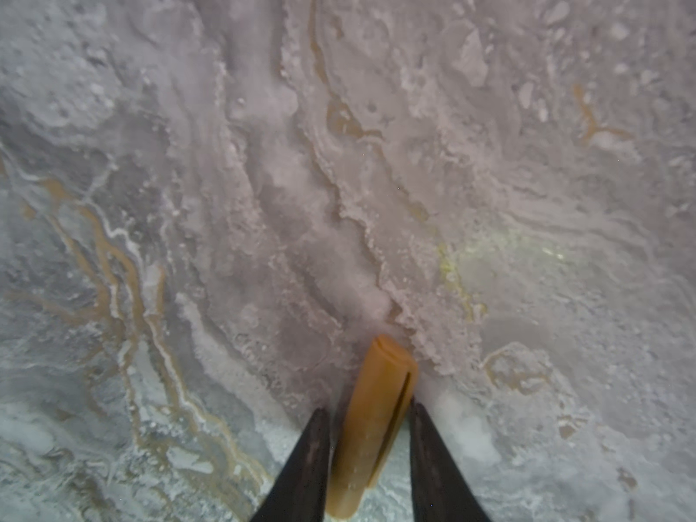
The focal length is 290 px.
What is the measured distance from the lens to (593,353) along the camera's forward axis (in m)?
0.087

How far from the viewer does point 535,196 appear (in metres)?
0.075

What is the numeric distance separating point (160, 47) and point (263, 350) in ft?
0.258

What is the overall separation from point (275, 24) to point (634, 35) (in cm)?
8.5

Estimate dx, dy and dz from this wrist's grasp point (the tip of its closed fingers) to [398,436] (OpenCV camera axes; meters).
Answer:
(0.012, 0.007, 0.004)

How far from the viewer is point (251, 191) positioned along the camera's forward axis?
0.080 metres

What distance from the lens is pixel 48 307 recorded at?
9.3 centimetres

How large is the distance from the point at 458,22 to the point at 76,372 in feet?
0.470

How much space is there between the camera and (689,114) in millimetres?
67

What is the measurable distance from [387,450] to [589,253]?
81 millimetres

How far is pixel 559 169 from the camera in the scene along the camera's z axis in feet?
0.240

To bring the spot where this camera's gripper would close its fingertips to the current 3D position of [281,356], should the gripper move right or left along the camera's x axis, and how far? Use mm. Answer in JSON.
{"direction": "left", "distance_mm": 26}

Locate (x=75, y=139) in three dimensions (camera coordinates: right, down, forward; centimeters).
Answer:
(-6.9, -2.9, 7.9)

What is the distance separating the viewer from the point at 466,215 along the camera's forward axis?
3.07 inches

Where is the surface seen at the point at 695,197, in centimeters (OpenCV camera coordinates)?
(9.5, -1.6, 7.3)

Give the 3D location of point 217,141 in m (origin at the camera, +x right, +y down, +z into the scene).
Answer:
(-0.033, -0.029, 0.077)

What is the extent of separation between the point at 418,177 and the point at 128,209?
0.078 metres

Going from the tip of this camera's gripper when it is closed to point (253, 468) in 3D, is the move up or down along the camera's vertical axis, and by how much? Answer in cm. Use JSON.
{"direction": "down", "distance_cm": 1.9}

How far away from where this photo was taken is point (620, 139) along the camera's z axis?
7.0 cm

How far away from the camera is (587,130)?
0.070m

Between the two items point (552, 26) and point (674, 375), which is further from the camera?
point (674, 375)

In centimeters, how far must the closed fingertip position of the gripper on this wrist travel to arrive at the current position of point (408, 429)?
1.6

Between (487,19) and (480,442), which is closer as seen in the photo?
(487,19)

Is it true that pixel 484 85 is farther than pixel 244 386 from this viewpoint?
No

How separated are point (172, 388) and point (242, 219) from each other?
58mm
